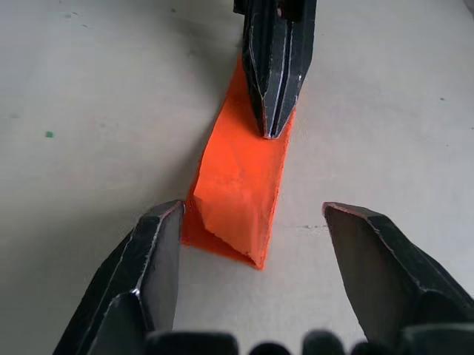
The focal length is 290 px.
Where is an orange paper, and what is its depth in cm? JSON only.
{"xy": [231, 201], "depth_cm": 11.5}
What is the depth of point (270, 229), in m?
0.119
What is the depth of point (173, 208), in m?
0.100
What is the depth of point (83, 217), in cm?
10.2
